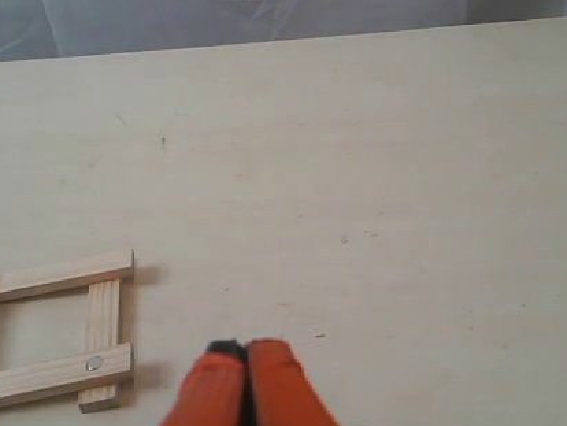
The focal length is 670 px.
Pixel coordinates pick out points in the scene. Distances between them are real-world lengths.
est. distance the spot at pixel (501, 411) to the spot at pixel (295, 84): 14.0 inches
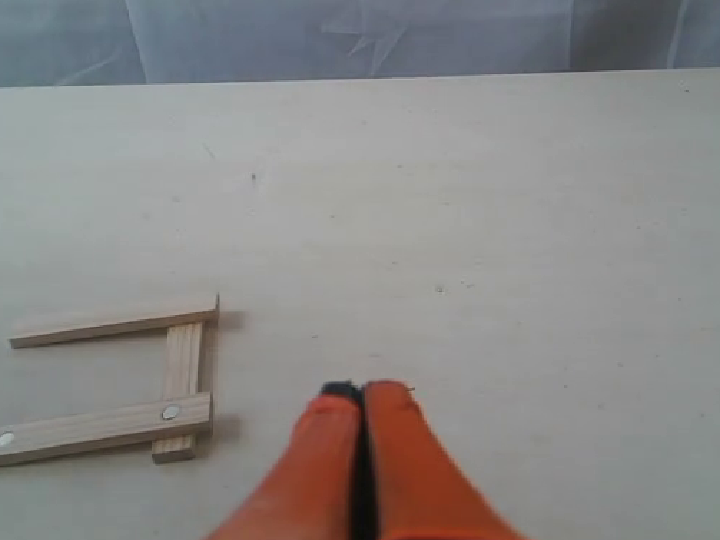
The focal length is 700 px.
est. distance the spot at pixel (315, 418) to the spot at pixel (547, 520): 9.1 inches
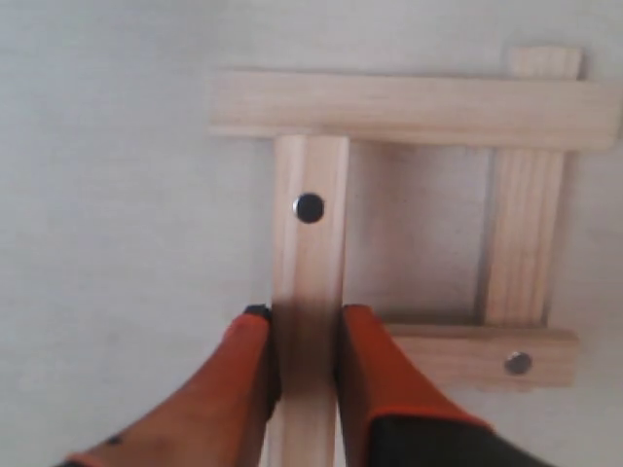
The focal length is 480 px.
est. distance the spot at pixel (135, 178) to the spot at pixel (384, 245): 3.2 inches
